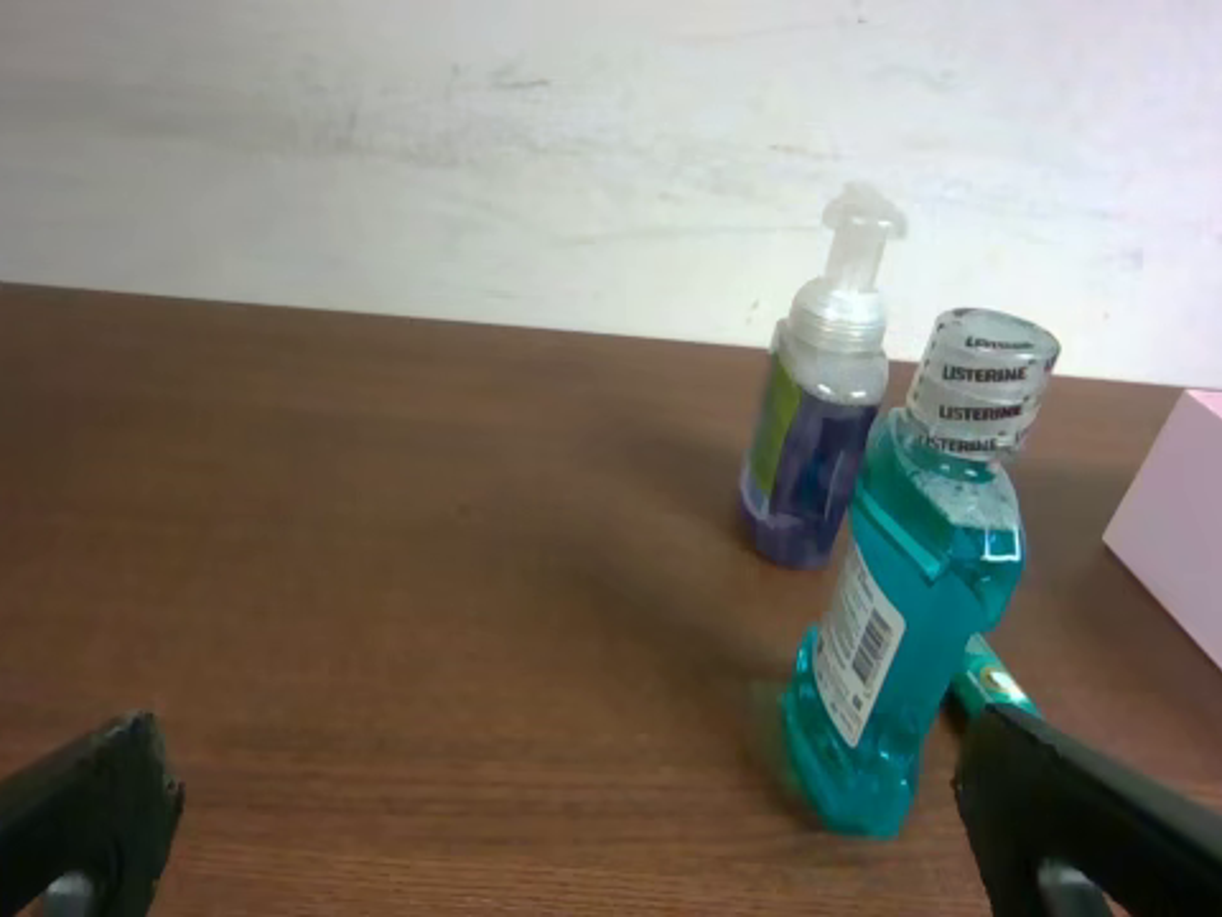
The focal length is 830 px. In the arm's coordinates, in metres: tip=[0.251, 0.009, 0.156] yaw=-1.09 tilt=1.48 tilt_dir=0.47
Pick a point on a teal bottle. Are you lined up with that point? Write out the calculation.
Teal bottle: pixel (938, 533)
Going straight down, the gripper lands: below the picture
Offset right in the picture ≈ 0.104 m
Offset up in the picture ≈ 0.116 m
Picture right, in the arm's axes = (cos(yaw), sin(yaw)) = (cos(-1.09), sin(-1.09)) = (0.462, -0.887)
Picture up, in the arm's axes = (-sin(yaw), cos(yaw)) = (0.887, 0.462)
Move = offset right × picture right + offset up × picture up = 0.104 × (0.462, -0.887) + 0.116 × (0.887, 0.462) = (0.151, -0.039) m
Target = tip + move = (0.251, 0.009) + (0.151, -0.039) = (0.402, -0.030) m
Distance to move = √(0.151² + (-0.039)²) = 0.156 m
Lined up (within 0.02 m)? 0.156 ≥ 0.02, so no
